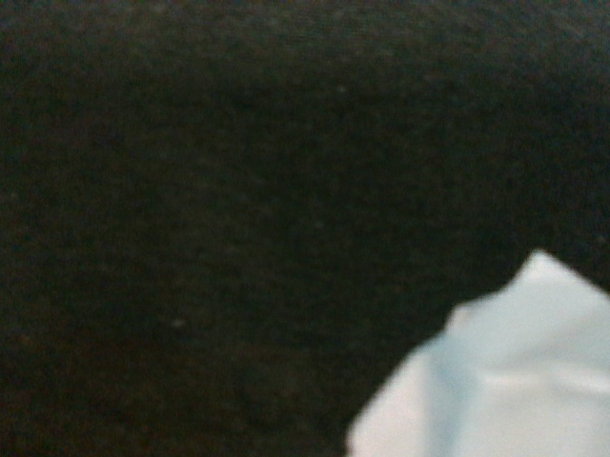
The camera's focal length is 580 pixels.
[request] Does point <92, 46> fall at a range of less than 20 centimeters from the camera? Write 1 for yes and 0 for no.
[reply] 1
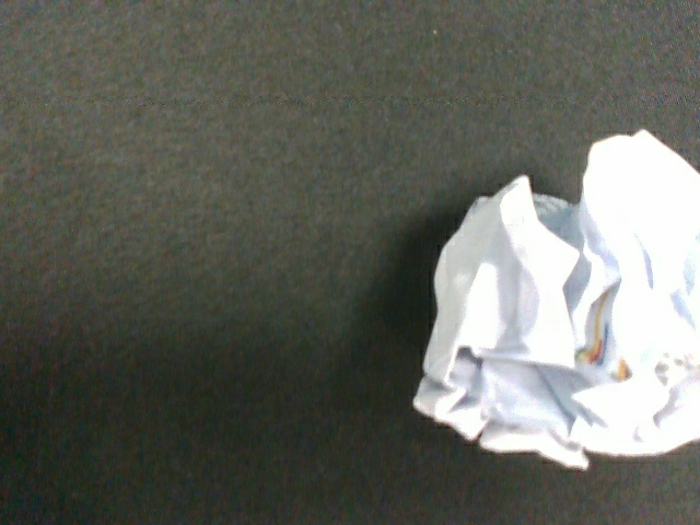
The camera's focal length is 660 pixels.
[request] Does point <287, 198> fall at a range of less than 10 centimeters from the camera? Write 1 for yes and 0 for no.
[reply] 0
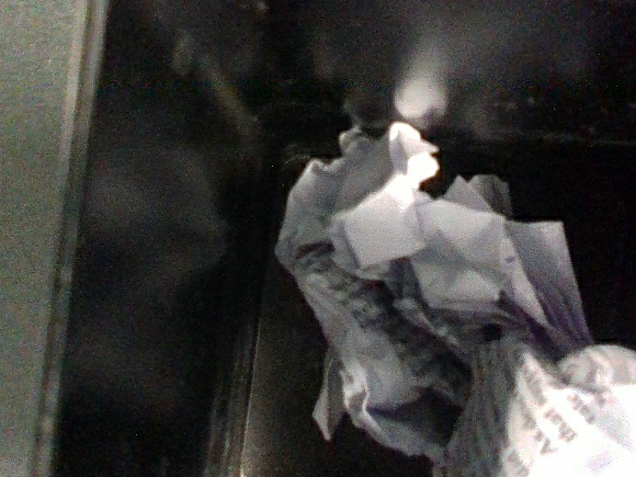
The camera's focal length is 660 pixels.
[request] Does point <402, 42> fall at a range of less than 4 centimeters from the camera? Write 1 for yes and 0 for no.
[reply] 0
